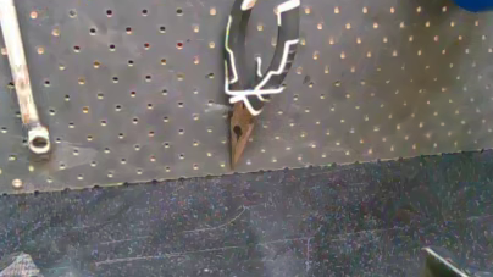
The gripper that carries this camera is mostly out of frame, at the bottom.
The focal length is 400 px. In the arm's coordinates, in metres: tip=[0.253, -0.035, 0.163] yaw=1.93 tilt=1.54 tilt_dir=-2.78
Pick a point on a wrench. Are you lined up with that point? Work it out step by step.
Wrench: pixel (5, 18)
Where the gripper would land, going straight down: below the image
Gap right in the image ≈ -0.165 m
Gap up in the image ≈ 0.206 m
Image right, in the arm's axes = (cos(yaw), sin(yaw)) = (cos(1.93), sin(1.93)) = (-0.352, 0.936)
Image up, in the arm's axes = (-sin(yaw), cos(yaw)) = (-0.936, -0.352)
Move = gap right · image right + gap up · image up = -0.165 · (-0.352, 0.936) + 0.206 · (-0.936, -0.352) = (-0.135, -0.227) m
Goal = tip + move = (0.253, -0.035) + (-0.135, -0.227) = (0.118, -0.262) m
Distance to move = √((-0.135)² + (-0.227)²) = 0.264 m
Lined up (within 0.02 m)? 0.264 ≥ 0.02, so no
